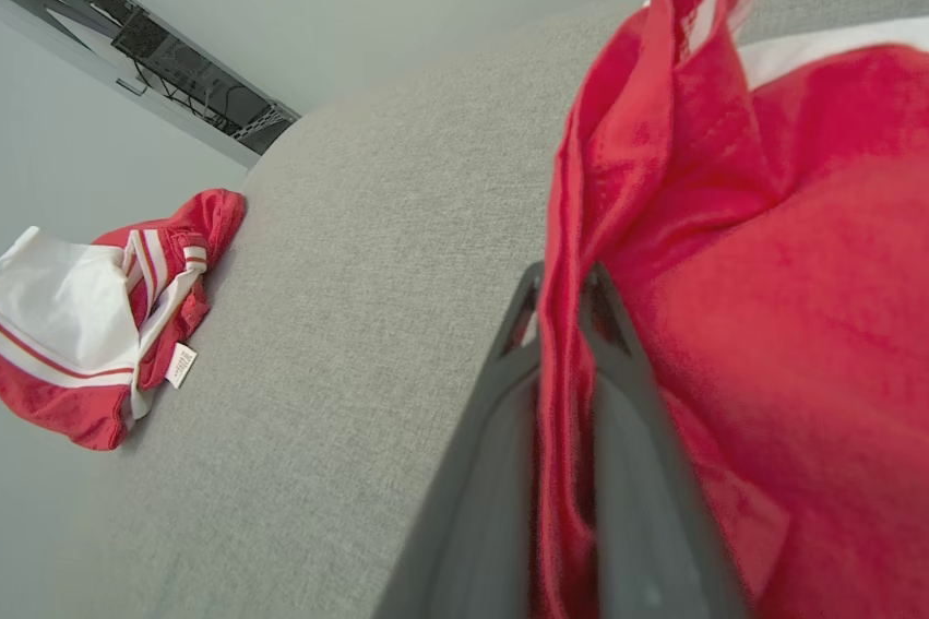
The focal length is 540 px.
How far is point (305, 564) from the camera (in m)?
0.218
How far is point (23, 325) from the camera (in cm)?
36.8
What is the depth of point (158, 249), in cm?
40.6
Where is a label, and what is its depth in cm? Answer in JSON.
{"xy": [182, 356], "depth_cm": 38.5}
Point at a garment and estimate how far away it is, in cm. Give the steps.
Position in the image: (81, 314)
Edge pixels: (18, 239), (184, 338)
Apparent size = sqrt((184 - 18)^2 + (338 - 239)^2) = 193 px
True size ≈ 14.4 cm
Distance = focal length * true size / apparent size = 540 * 14.4 / 193 = 40.3 cm
